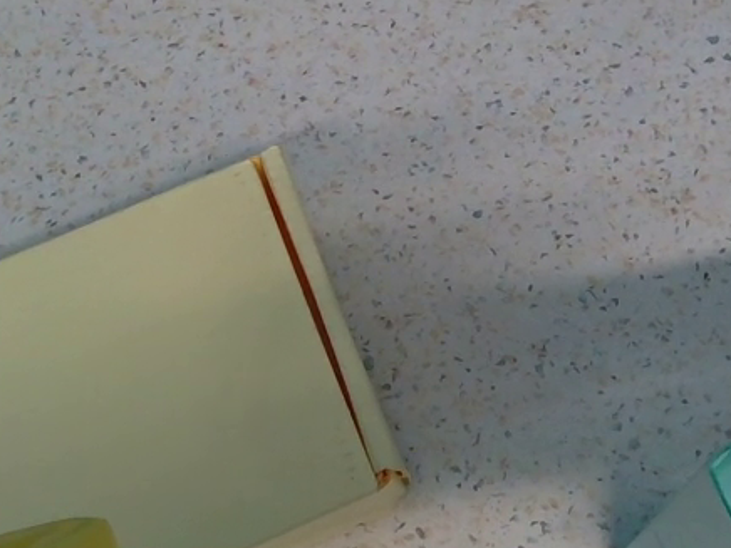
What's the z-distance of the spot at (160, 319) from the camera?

About 179 millimeters.

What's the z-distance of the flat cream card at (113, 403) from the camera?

About 173 millimeters.

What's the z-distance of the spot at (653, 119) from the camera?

About 223 millimeters.

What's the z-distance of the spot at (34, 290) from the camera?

About 189 millimeters.

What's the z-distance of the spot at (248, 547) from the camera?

About 154 millimeters.

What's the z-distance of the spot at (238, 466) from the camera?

About 161 millimeters.

